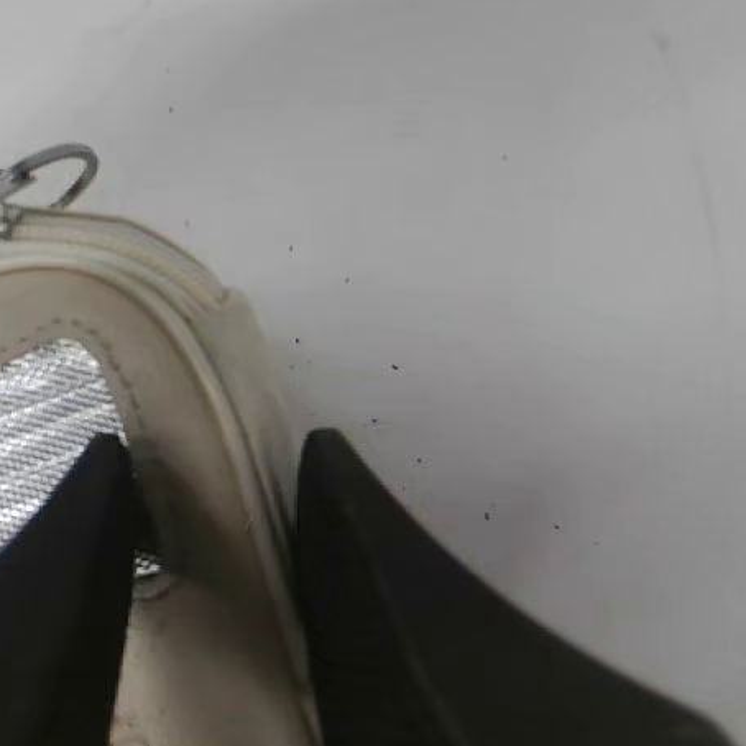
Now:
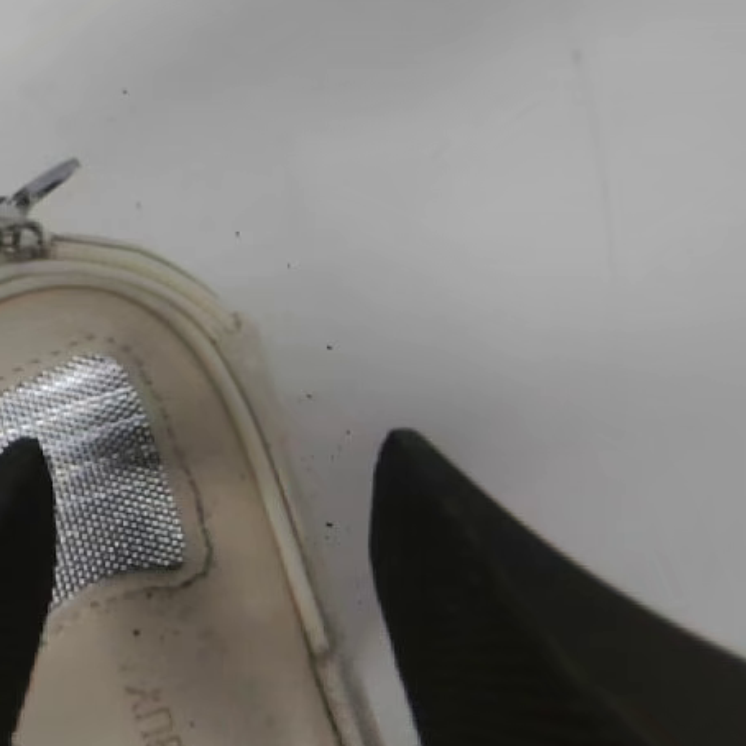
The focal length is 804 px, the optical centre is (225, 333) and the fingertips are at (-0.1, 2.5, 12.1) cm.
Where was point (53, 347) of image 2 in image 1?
[20, 333]
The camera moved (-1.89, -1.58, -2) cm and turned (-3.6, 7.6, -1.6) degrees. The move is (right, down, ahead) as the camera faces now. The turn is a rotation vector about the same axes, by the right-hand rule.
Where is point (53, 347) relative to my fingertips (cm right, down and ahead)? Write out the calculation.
Same point in image 1: (20, 333)
Lens distortion: small
Corrected for the turn = (20, 333) rotated by (3.6, -7.6, 1.6) degrees = (-98, 274)
Disparity in x = -98 − 53 = -151 px
Pixels from centre = -98 − 225 = -323 px
Depth = (focal length × move right − pixels from centre × move ahead) / disparity = (804 × (-1.89) − (-323) × (-2)) / (-151) = (-1519.56 − 646) / (-151) = -2165.56 / (-151) = 14.3 cm
Right of the camera = (x − centre x) × depth / focal length = (53 − 225) × 14.3 / 804 = -3.1 cm
Down from the camera = (y − centre y) × depth / focal length = (347 − 333) × 14.3 / 804 = 0.2 cm
Offset = (right, down, depth) − fingertips = (-3.1, 0.2, 14.3) − (-0.1, 2.5, 12.1) = (-3.0, -2.3, 2.2) cm
Is that point where the fingertips would close? no
